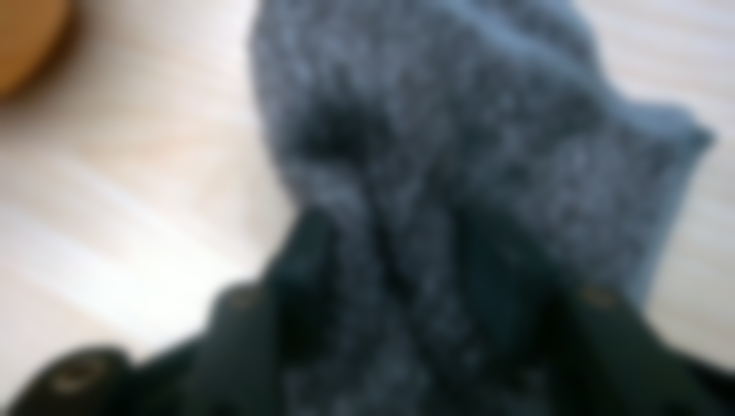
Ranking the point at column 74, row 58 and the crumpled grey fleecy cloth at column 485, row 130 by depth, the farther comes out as the point at column 74, row 58.
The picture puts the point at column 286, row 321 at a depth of 7.4 centimetres.
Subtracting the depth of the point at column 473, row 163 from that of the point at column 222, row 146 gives 4.1 centimetres.
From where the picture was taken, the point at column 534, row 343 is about 7.4 centimetres away.
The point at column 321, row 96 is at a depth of 9.0 centimetres.
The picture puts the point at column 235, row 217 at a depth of 14.2 centimetres.
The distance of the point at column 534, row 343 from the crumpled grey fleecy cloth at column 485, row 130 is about 5.8 centimetres.
